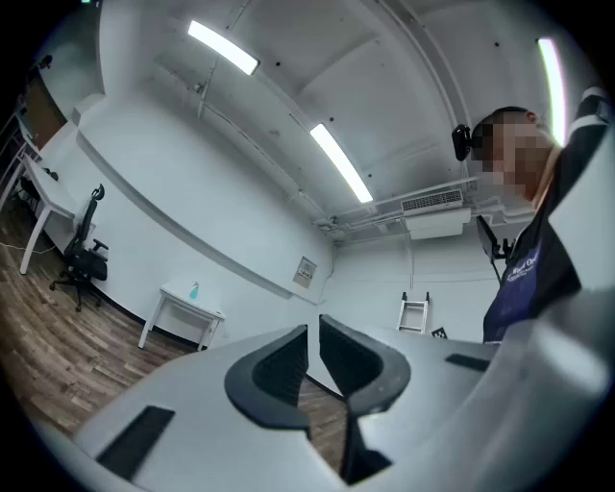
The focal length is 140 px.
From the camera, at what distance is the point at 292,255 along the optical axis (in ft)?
9.209

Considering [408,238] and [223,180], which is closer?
[223,180]

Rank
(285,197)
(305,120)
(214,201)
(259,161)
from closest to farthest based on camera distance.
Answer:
(305,120) → (214,201) → (259,161) → (285,197)

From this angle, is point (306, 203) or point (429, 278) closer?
point (429, 278)

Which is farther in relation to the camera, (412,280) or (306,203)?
(306,203)

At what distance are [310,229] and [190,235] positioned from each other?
231.0cm

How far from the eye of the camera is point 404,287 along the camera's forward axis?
7.030 feet

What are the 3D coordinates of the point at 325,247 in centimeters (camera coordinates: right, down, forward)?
(36.3, 6.9, 351.0)

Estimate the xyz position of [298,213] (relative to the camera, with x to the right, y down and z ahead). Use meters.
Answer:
(-0.259, -0.663, 3.051)

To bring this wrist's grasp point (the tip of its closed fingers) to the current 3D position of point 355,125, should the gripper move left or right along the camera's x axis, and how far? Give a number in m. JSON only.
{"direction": "right", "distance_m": 0.625}

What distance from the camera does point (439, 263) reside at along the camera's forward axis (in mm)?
1922

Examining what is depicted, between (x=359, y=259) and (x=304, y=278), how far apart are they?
1293 mm

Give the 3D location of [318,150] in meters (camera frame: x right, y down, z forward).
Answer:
(0.131, -1.529, 2.098)

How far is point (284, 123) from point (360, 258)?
295.0cm

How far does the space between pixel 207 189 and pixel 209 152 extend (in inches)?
27.60

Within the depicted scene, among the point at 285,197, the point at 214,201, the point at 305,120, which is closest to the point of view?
the point at 305,120

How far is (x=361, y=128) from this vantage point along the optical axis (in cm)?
166.8

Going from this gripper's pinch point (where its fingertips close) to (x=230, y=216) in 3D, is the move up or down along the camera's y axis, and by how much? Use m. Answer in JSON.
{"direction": "up", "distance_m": 0.488}

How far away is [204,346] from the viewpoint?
1.597m

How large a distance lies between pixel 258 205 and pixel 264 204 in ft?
0.390

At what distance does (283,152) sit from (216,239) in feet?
6.058

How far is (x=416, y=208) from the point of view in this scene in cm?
183.8

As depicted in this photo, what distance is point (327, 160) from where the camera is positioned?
7.287 feet

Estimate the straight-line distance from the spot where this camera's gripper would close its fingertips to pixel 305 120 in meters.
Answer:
2.351

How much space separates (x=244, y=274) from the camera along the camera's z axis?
2.272 m

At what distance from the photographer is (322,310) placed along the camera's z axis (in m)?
2.964

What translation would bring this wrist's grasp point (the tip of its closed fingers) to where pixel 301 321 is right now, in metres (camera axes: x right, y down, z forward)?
(-0.200, 1.553, 2.696)
